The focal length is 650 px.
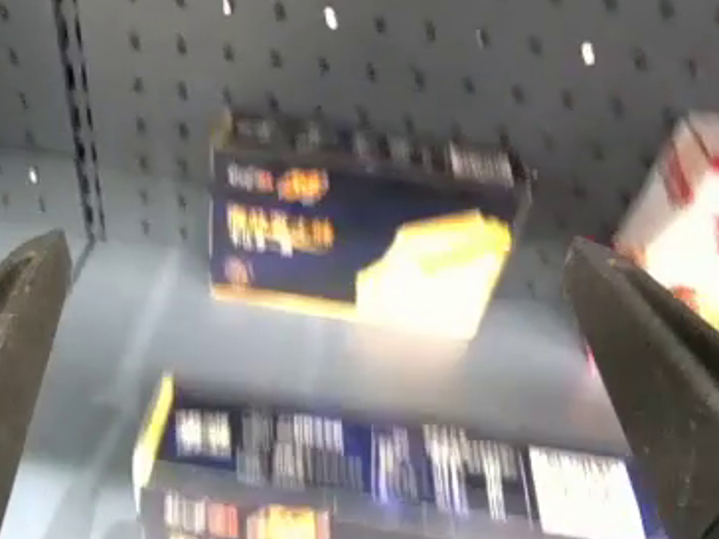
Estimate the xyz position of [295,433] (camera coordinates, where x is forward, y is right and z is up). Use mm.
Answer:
(211, -22, -54)

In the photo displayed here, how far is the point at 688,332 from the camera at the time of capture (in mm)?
99

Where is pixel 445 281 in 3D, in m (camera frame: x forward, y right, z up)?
(0.378, 0.048, -0.007)

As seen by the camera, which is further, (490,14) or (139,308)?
(139,308)

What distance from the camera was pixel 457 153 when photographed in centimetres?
35.4

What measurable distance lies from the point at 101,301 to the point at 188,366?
0.075 metres

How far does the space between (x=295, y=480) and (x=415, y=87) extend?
0.719 feet

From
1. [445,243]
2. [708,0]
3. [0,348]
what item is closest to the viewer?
[0,348]

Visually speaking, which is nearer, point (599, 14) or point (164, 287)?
point (599, 14)

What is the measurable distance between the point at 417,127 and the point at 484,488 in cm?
20.7

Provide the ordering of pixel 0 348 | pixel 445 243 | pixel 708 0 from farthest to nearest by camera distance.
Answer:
pixel 445 243, pixel 708 0, pixel 0 348

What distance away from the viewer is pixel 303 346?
1.244 ft

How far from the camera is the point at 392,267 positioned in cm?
37.4

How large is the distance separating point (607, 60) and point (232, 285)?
0.236 metres

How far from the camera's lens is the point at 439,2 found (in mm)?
309

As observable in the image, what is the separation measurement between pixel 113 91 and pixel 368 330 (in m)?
0.204

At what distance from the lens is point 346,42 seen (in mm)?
324

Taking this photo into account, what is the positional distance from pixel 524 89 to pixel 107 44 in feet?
0.717

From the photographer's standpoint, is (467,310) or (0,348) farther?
(467,310)

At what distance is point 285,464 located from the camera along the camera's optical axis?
200 mm

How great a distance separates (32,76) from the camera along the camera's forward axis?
1.122 ft

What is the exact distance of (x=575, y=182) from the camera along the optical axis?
37.1 cm

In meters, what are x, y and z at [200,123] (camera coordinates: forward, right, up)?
(0.357, -0.091, 0.083)
